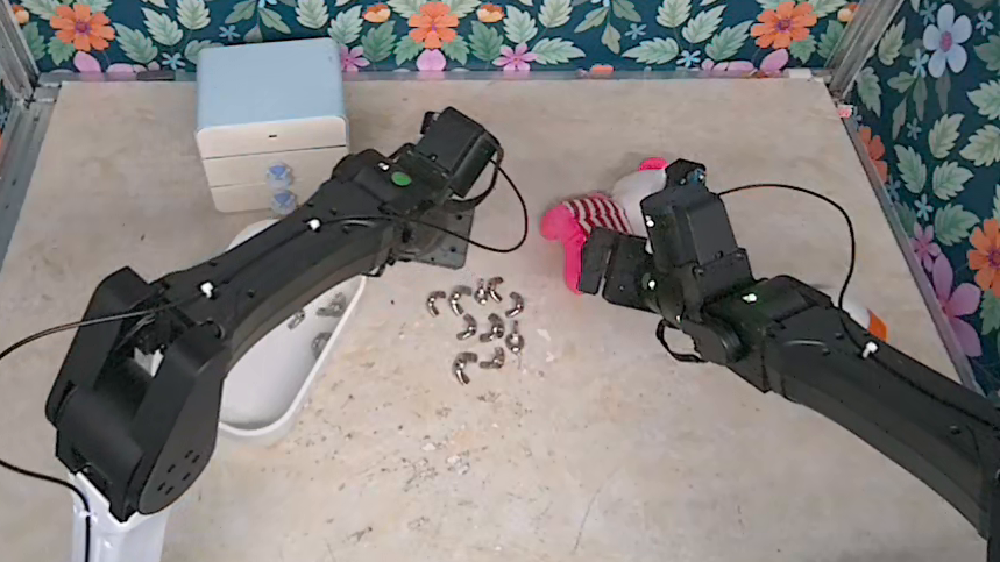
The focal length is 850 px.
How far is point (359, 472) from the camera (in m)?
0.878
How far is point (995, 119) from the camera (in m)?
0.962
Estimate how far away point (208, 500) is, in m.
0.862
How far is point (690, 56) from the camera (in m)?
1.245
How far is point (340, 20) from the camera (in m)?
1.190
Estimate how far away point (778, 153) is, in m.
1.143
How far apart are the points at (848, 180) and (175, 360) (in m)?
0.971
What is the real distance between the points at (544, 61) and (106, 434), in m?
0.893
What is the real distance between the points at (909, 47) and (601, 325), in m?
0.570
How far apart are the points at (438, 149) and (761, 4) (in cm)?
69.1
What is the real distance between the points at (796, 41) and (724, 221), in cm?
67.0
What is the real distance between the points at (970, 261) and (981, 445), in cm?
64.4
